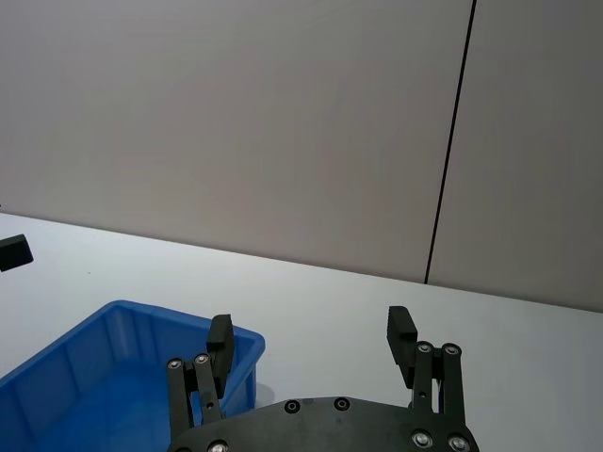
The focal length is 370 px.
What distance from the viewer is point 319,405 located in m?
0.103

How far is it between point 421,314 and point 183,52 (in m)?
0.522

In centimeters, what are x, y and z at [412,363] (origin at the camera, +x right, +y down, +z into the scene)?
(4.3, 5.2, 14.1)

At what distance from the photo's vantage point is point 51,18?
595 mm

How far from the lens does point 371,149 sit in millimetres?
530

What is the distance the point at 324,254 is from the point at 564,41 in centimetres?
41.3

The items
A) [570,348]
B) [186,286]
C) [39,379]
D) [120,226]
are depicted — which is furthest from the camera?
[120,226]

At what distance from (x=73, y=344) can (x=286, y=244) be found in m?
0.352

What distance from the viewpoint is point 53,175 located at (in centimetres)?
71.7

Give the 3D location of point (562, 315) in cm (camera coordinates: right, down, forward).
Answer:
(35.6, 12.1, 49.7)

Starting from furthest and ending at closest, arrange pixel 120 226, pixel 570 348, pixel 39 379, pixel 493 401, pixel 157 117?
pixel 120 226
pixel 157 117
pixel 570 348
pixel 493 401
pixel 39 379

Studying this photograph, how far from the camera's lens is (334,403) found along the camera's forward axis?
10.3 cm

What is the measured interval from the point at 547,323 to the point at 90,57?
0.788 meters

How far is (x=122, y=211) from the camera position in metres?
0.700

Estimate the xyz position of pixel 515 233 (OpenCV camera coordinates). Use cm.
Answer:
(29.7, 0.9, 50.5)

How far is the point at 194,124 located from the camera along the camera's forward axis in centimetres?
59.4

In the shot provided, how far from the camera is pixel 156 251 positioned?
0.641m

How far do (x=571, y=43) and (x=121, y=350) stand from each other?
0.602m

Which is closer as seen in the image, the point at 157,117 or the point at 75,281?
the point at 75,281

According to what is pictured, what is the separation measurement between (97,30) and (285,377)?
0.588 meters

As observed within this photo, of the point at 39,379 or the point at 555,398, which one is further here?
the point at 555,398

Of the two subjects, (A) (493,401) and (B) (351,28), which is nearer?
(A) (493,401)

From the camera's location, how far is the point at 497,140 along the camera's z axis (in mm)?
472
